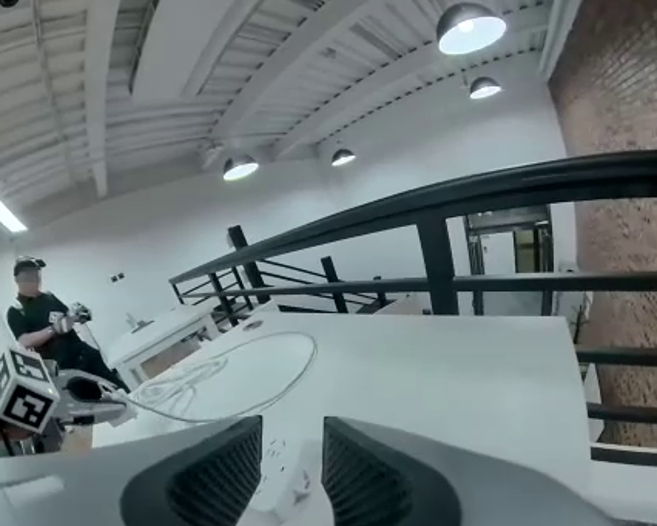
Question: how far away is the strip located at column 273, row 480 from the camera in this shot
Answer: 16.7 cm.

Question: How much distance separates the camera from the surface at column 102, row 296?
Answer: 254.0 cm.

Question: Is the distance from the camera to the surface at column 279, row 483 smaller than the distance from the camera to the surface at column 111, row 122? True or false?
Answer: True.

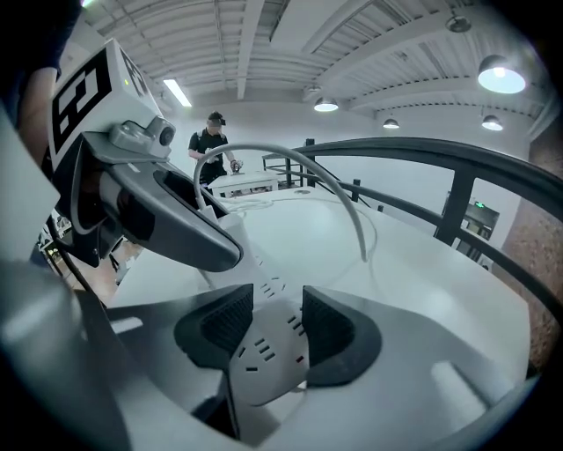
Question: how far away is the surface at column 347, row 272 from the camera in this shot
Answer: 15.6 cm.

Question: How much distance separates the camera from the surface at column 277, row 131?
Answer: 330.9 cm.

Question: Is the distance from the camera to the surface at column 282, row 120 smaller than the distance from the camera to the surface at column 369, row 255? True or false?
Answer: False.

